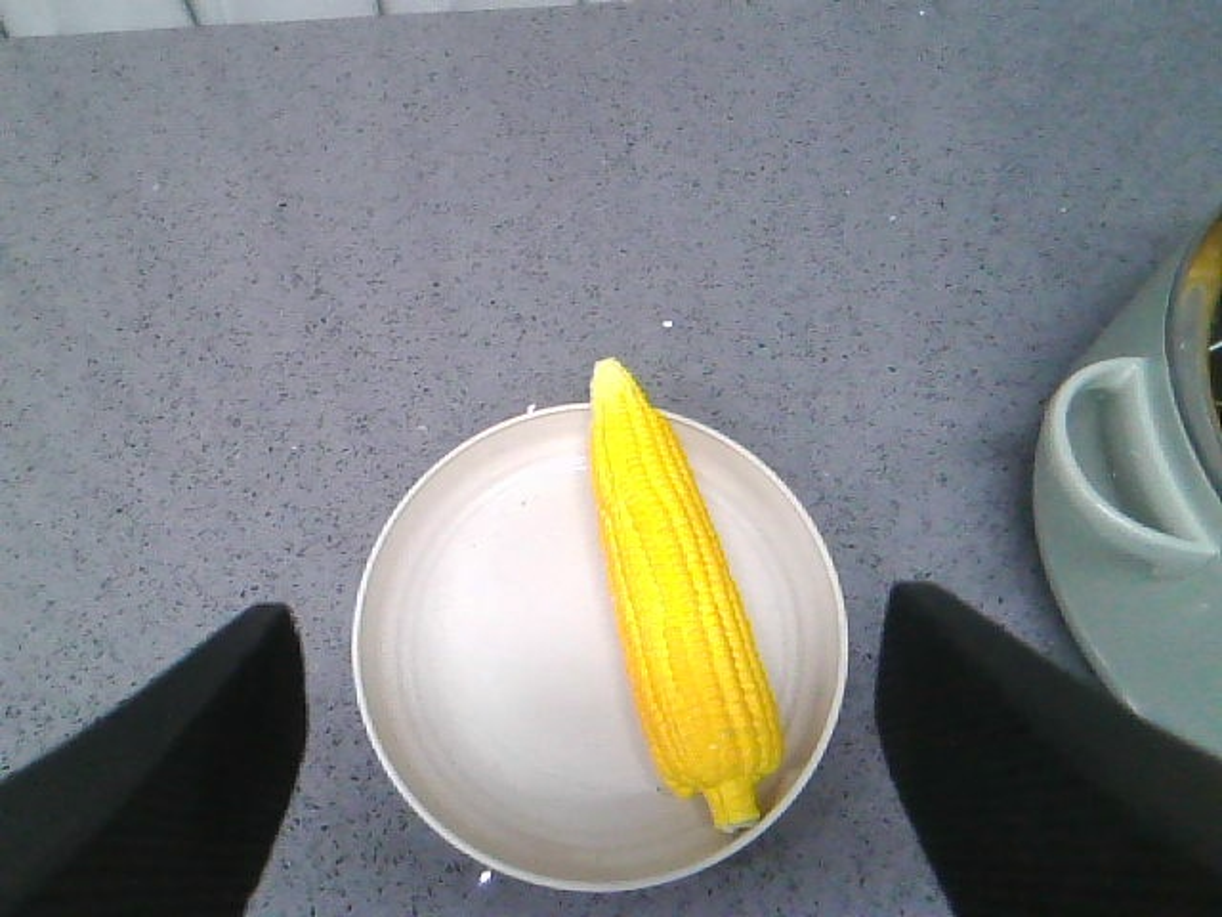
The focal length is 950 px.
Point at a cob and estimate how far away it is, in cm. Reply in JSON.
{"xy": [707, 705], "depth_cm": 33.7}
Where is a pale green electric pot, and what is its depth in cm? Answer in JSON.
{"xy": [1131, 438], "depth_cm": 31.4}
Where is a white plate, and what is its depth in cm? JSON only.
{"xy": [493, 696], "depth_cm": 38.3}
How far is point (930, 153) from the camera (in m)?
0.540
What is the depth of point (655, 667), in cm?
34.7
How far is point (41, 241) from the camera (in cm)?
52.9
